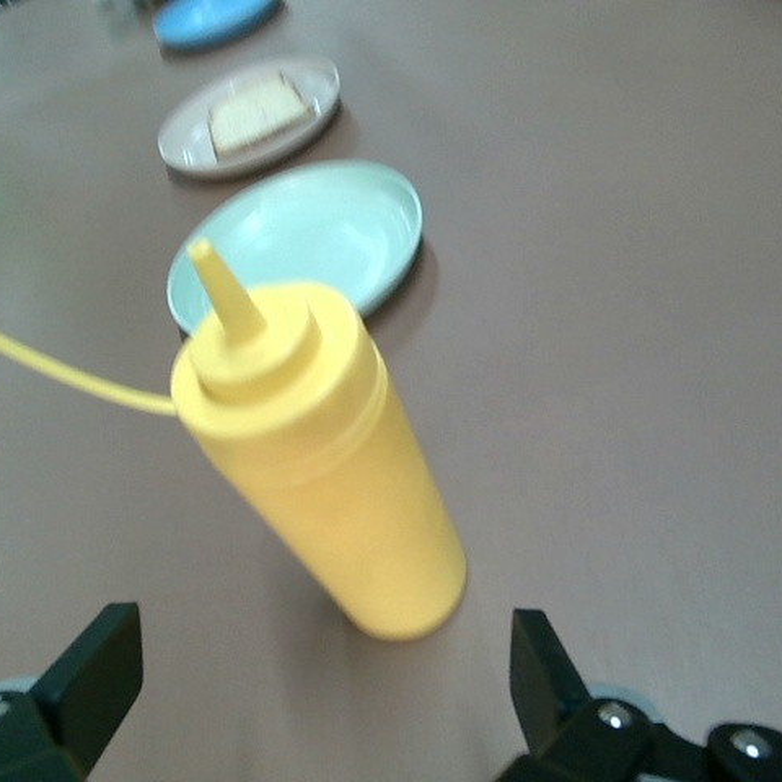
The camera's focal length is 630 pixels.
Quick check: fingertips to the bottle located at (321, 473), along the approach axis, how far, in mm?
24
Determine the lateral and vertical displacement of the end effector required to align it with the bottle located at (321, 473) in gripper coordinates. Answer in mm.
left 4; up 34
